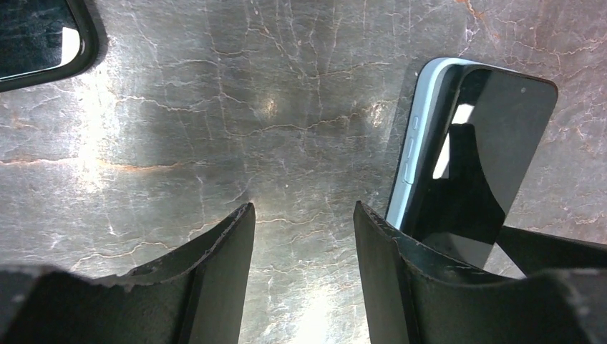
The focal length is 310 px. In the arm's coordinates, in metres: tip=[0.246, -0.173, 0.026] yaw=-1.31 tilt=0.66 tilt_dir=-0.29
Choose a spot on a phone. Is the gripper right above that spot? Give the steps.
Phone: pixel (49, 39)
Spot straight below the gripper: (292, 197)
Offset right in the image ~ -0.086 m
Offset up in the image ~ 0.075 m
Image right, in the arm's axes = (cos(yaw), sin(yaw)) = (cos(-1.31), sin(-1.31)) = (0.258, -0.966)
Image up, in the arm's axes = (-sin(yaw), cos(yaw)) = (0.966, 0.258)
Move = offset right * image right + offset up * image up = -0.086 * (0.258, -0.966) + 0.075 * (0.966, 0.258) = (0.050, 0.102) m
Goal = tip + move = (0.246, -0.173) + (0.050, 0.102) = (0.296, -0.071) m
Length of the move = sqrt(0.050**2 + 0.102**2) = 0.114 m
Lined up (within 0.02 m)? 0.114 >= 0.02, so no
